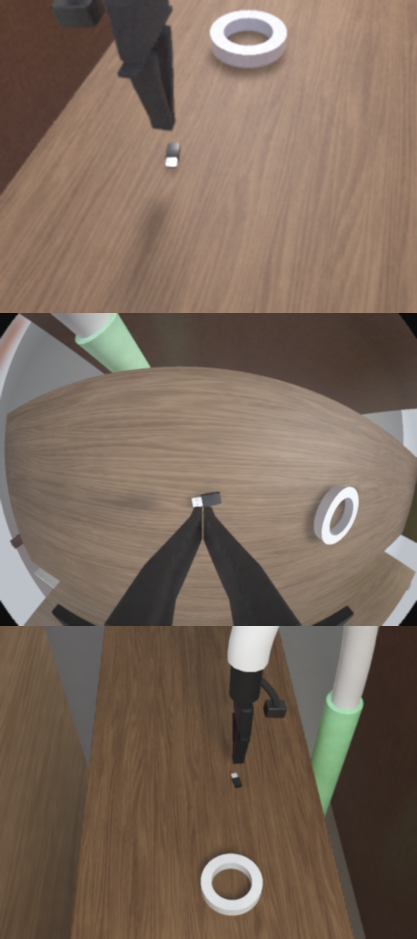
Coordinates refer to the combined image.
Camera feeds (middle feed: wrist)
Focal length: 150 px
Between the spot at pixel (316, 516) and the spot at pixel (240, 363), the greater distance from the camera belongs to the spot at pixel (240, 363).
Between the spot at pixel (303, 354) and the spot at pixel (131, 500), the greater distance from the camera belongs to the spot at pixel (303, 354).
Between the spot at pixel (218, 611) and the spot at pixel (301, 346), the greater distance from the camera belongs to the spot at pixel (301, 346).
Between the spot at pixel (323, 350) and the USB stick at (207, 500), the greater distance from the camera belongs to the spot at pixel (323, 350).
